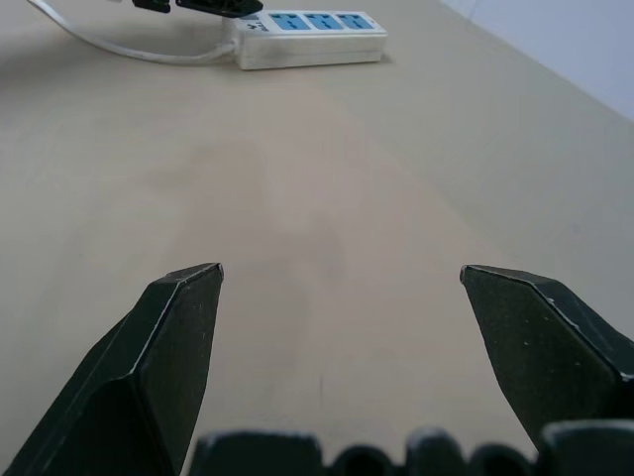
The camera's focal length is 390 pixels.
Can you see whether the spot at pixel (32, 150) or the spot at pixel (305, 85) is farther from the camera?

spot at pixel (305, 85)

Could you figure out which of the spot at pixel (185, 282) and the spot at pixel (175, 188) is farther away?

spot at pixel (175, 188)

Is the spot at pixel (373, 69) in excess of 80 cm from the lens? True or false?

False

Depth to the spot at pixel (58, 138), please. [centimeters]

27.0

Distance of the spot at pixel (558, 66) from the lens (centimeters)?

55.8

